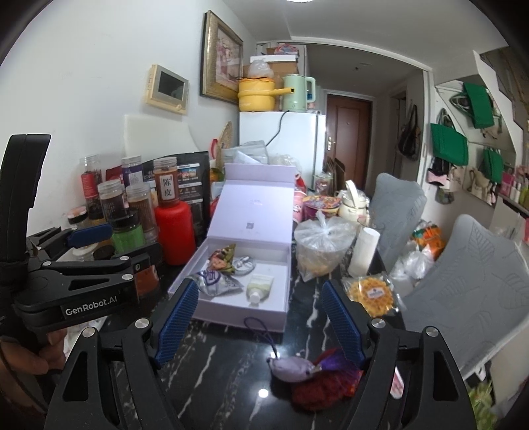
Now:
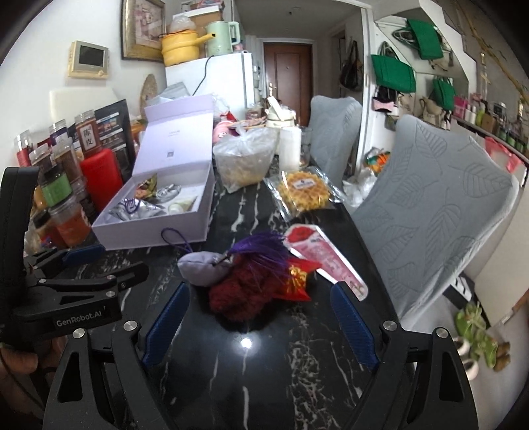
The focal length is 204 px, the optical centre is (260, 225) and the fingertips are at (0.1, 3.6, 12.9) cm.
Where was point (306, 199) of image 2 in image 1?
[375, 309]
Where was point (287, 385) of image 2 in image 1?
out of view
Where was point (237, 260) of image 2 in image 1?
[324, 371]
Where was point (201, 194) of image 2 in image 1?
[284, 287]
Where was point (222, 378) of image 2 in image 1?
out of view
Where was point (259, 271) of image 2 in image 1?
[340, 381]
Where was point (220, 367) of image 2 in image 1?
out of view
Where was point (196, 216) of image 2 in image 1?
[284, 315]
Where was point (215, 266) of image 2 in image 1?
[307, 375]
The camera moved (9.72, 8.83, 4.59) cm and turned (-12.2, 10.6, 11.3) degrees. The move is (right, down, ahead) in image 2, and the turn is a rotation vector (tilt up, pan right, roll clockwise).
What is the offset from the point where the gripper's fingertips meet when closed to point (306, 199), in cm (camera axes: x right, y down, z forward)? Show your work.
In image 1: (375, 309)
Lens distortion: too large to triangulate
Depth ≈ 33.5 cm
Right of the camera ≈ 7.9 cm
Down from the camera ≈ -4.4 cm
Offset = (right, down, depth) − fingertips = (7.9, -4.4, 33.5) − (0.1, 3.6, 12.9) = (7.8, -8.0, 20.6) cm
Between the fingers? no
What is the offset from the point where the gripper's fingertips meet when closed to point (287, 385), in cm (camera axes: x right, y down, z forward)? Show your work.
In image 1: out of view, so can't triangulate
Depth ≈ 15.3 cm
Right of the camera ≈ 2.7 cm
Down from the camera ≈ 15.5 cm
Offset = (right, down, depth) − fingertips = (2.7, 15.5, 15.3) − (0.1, 3.6, 12.9) = (2.6, 11.9, 2.4) cm
Between the fingers? no
